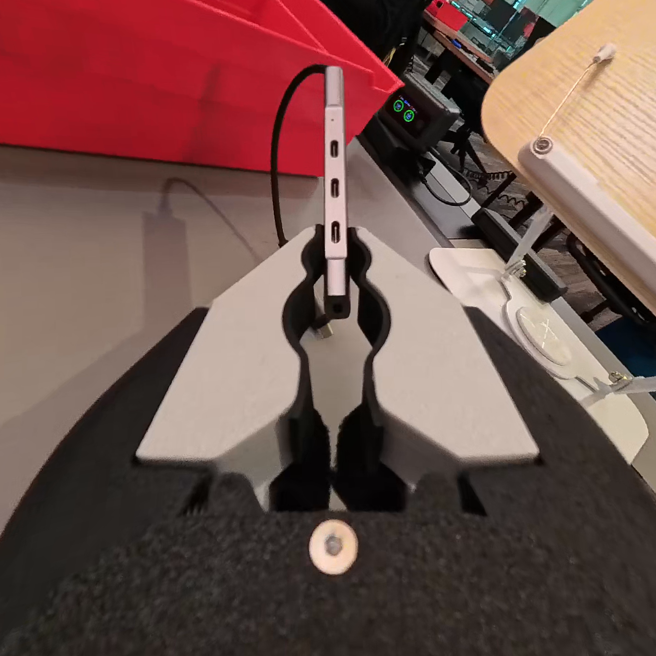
If you stretched a string from the white plate at 472,275 straight to the slim silver hub at 336,156, how long would it be?
~28.0 centimetres

What's the depth to the white plate at 472,275?
~38.1 centimetres

Find the difference in distance from the camera, the surface at 146,97 versus the slim silver hub at 336,156.
~6.4 centimetres

Estimate the distance from the camera to the surface at 168,275.
~20.6 centimetres

If you measured straight from the surface at 282,481 to the surface at 146,97 with a ruler, what would you get?
~20.5 centimetres

